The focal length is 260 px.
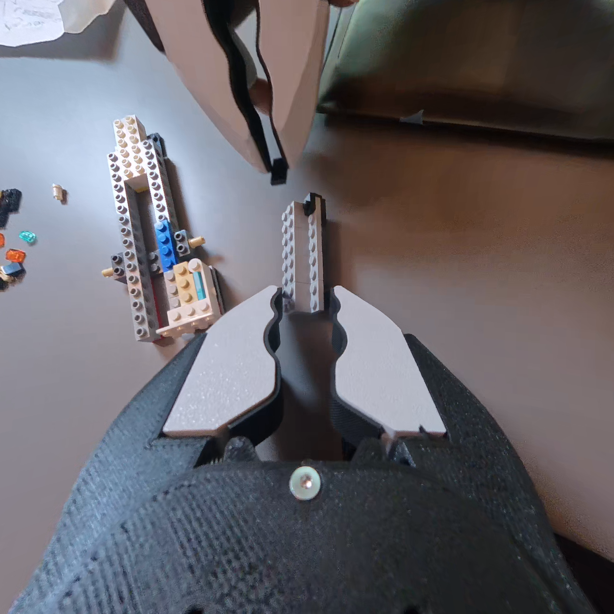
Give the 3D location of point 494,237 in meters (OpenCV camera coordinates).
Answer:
(0.105, -0.039, 0.145)

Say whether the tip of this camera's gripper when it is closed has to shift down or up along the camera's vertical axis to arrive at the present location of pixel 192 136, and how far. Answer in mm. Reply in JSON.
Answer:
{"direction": "up", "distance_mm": 112}

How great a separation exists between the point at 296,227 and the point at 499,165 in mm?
127

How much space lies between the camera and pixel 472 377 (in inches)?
5.16

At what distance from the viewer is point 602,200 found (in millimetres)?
142

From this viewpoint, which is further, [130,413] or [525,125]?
[525,125]

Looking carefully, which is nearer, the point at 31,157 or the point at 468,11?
the point at 468,11

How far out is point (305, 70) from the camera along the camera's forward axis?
0.10 metres

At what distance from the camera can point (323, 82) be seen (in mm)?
166

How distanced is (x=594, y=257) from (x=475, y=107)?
0.347 ft

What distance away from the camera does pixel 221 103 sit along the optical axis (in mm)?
109

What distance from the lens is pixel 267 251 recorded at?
15.8 centimetres

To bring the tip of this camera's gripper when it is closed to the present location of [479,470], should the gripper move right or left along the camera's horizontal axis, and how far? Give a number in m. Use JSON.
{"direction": "right", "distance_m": 0.038}

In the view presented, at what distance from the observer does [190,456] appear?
5.8 centimetres

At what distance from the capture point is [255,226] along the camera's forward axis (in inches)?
6.41

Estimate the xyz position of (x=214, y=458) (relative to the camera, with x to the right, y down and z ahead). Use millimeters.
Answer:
(-23, 38, 64)

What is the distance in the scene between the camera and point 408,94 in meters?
0.16

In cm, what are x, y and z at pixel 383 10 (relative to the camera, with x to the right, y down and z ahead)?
(5.0, -19.4, 16.8)

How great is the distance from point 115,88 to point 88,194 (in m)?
0.09

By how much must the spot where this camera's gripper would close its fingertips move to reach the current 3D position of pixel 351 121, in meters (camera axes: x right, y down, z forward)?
(0.030, -0.114, 0.026)

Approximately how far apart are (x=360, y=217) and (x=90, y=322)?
0.589 feet

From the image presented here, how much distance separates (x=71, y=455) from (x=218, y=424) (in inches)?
5.82

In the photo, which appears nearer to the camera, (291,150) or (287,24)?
(287,24)

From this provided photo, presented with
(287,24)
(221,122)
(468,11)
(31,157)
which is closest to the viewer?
(287,24)

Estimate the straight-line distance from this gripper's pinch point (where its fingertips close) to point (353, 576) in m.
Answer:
0.12

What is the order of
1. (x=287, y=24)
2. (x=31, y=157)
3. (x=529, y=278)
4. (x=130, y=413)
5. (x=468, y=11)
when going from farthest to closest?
1. (x=31, y=157)
2. (x=468, y=11)
3. (x=529, y=278)
4. (x=287, y=24)
5. (x=130, y=413)

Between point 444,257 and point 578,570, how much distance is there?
14.1cm
